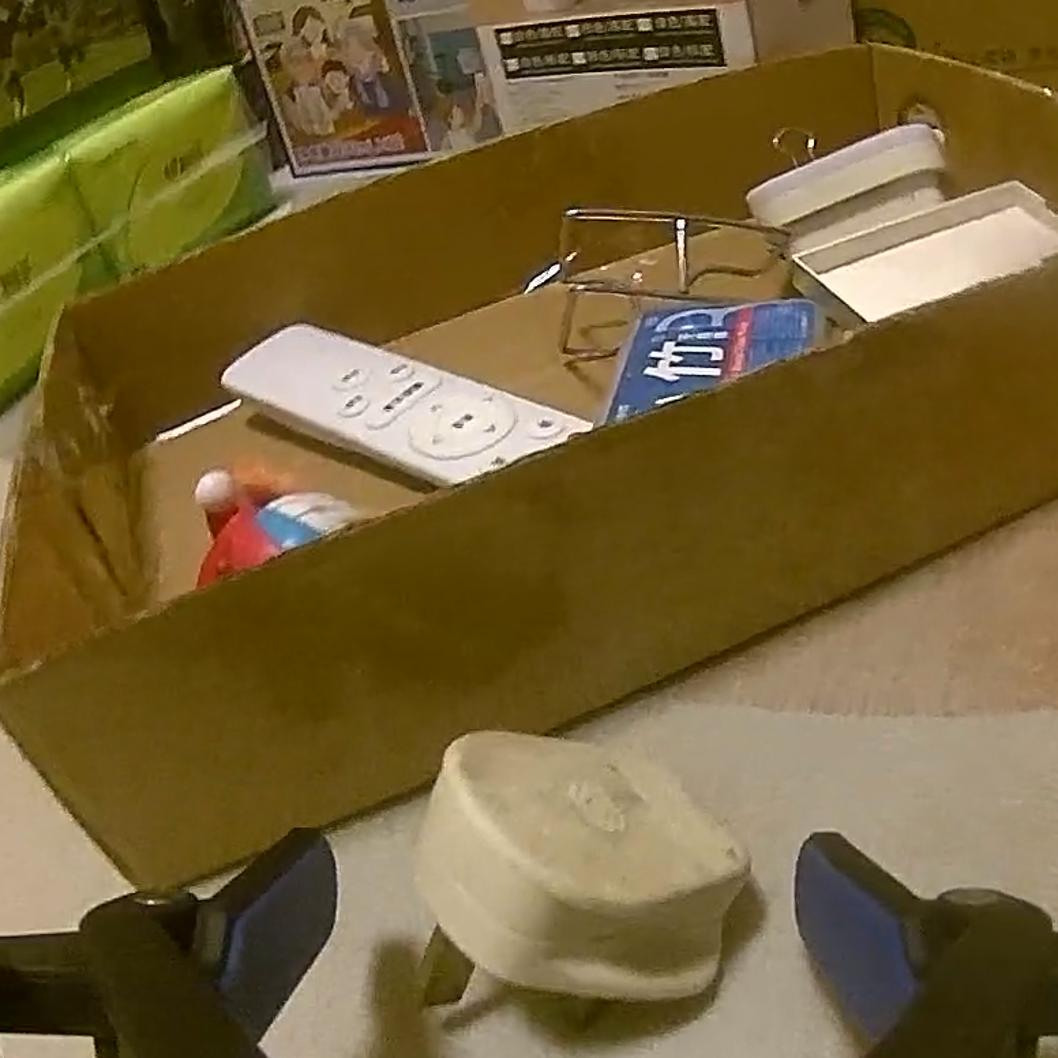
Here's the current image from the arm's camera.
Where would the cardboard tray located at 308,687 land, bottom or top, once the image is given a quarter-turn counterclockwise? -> Bottom
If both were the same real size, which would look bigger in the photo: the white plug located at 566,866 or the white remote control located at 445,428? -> The white plug
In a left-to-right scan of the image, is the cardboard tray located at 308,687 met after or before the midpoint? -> Before
